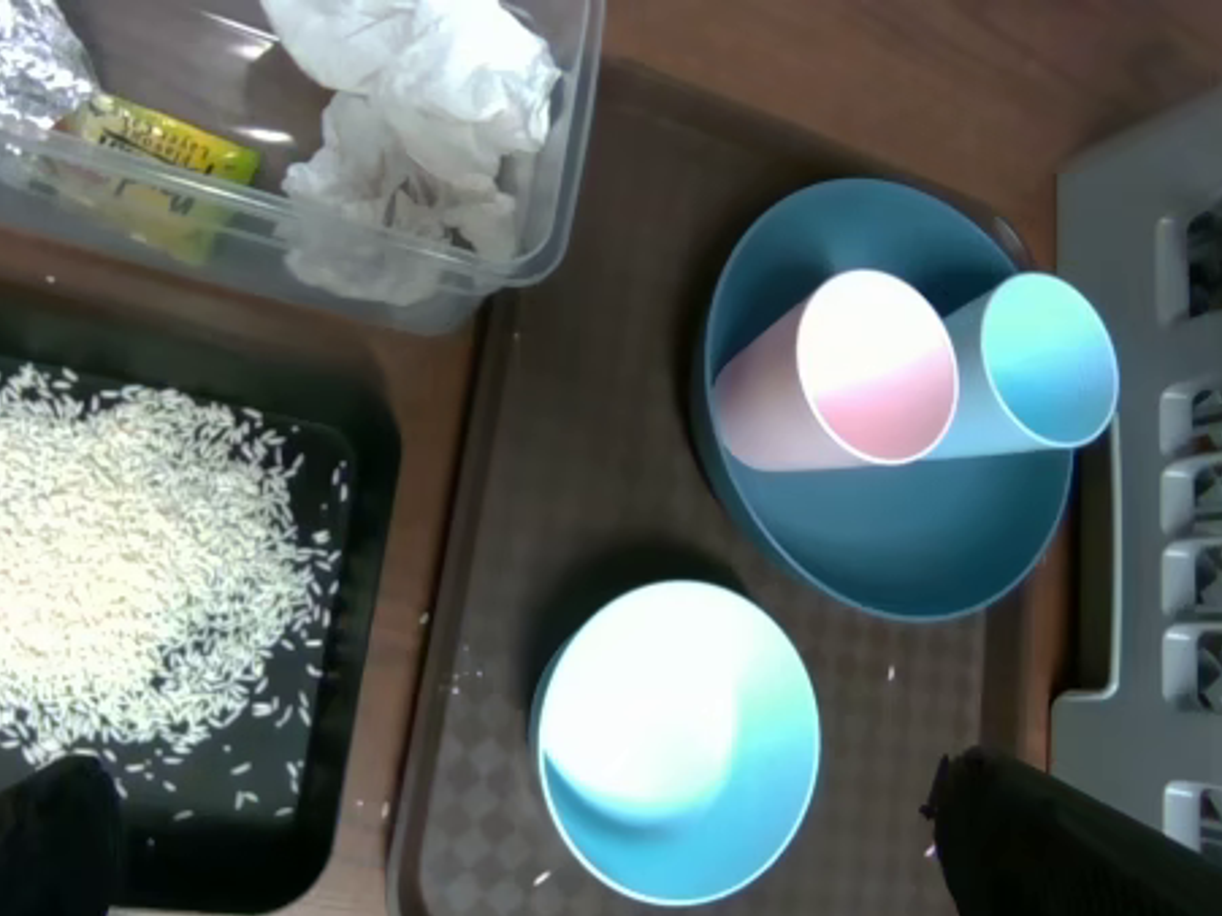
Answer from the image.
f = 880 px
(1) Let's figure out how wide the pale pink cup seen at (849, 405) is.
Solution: around 9.5 centimeters
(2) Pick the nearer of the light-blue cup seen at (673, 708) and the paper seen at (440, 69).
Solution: the paper
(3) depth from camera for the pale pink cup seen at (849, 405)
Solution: around 37.7 centimeters
